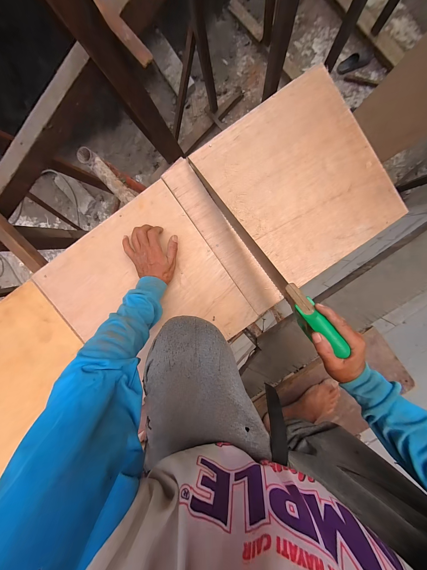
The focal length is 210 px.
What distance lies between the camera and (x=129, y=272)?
0.50 metres

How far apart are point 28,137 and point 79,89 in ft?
0.63

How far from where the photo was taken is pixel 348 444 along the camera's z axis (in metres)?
0.46

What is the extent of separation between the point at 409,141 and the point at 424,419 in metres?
2.04

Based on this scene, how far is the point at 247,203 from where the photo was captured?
0.50 m

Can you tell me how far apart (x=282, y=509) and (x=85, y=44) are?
2.773ft

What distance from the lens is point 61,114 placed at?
573 mm

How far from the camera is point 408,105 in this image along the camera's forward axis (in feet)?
4.44

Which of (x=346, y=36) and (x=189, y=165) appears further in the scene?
(x=346, y=36)

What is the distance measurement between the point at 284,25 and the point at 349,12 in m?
0.95

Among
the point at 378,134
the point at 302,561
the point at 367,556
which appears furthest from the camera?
the point at 378,134

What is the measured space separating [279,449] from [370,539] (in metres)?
0.13

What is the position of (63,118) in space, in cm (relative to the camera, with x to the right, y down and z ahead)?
(-42.1, -46.4, 59.1)

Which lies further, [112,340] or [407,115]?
[407,115]

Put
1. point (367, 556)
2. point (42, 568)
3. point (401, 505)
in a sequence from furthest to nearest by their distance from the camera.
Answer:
point (401, 505), point (367, 556), point (42, 568)

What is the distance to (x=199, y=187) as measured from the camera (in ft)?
1.63

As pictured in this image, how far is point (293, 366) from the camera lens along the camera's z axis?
564mm

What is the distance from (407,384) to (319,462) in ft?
1.30

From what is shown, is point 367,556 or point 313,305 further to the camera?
point 313,305

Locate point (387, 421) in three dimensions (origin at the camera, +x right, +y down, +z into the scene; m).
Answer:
(0.258, 0.203, 0.313)

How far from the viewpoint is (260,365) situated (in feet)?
1.90

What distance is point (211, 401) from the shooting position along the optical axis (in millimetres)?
295

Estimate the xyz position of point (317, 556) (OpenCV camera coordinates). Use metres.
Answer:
(0.086, 0.225, 0.176)
